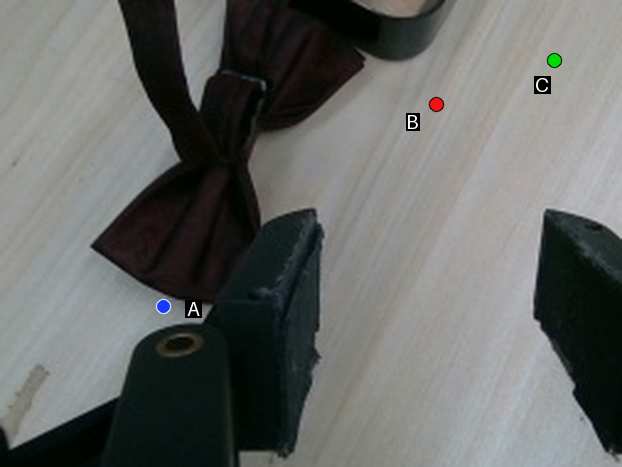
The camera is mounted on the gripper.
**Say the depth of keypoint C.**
8.4 inches

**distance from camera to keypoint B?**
8.4 inches

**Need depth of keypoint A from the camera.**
7.9 inches

